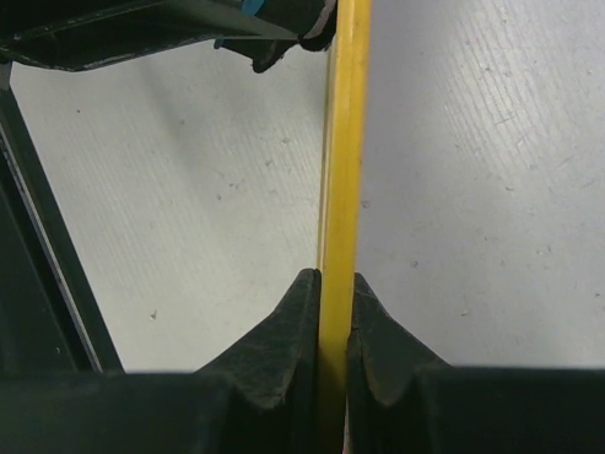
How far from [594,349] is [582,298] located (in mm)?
28

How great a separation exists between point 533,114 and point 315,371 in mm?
222

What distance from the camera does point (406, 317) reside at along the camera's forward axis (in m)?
0.298

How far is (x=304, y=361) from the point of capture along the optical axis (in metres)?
0.089

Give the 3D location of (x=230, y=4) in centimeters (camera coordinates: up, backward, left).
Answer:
(5.3, -12.6, 1.7)

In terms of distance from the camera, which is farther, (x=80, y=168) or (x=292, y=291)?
(x=80, y=168)

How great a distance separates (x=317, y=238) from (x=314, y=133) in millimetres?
60

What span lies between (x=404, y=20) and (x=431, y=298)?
15.2 cm

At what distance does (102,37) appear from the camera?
152 mm

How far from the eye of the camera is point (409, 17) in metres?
0.278

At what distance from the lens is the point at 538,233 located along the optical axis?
270 mm

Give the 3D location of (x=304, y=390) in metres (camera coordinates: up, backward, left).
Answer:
(-0.026, -0.086, -0.001)

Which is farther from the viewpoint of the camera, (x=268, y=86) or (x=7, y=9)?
(x=268, y=86)

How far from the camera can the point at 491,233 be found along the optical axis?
0.278m

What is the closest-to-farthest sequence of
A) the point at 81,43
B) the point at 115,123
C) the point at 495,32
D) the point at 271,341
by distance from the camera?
the point at 271,341
the point at 81,43
the point at 495,32
the point at 115,123

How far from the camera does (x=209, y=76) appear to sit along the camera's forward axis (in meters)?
0.318

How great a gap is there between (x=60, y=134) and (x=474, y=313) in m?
0.281

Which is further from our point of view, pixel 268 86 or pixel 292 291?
pixel 268 86

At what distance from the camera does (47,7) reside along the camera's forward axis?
13.8 centimetres

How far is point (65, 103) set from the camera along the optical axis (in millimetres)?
351

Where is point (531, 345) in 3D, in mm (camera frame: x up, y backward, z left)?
(-64, -278, -123)

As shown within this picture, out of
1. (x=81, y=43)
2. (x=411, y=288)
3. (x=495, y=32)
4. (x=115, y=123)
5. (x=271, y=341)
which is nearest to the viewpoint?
(x=271, y=341)

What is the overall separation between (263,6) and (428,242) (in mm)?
198
